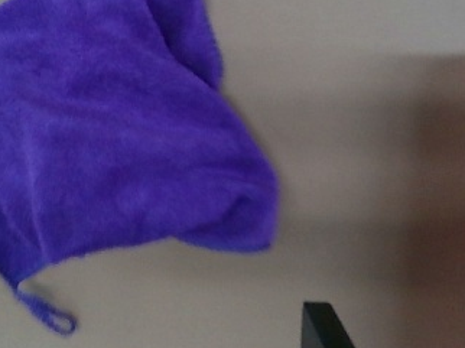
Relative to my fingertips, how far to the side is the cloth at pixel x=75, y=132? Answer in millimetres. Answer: 41mm left
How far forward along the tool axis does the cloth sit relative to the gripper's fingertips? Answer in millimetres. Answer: 127mm
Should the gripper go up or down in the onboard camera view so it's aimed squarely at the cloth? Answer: up
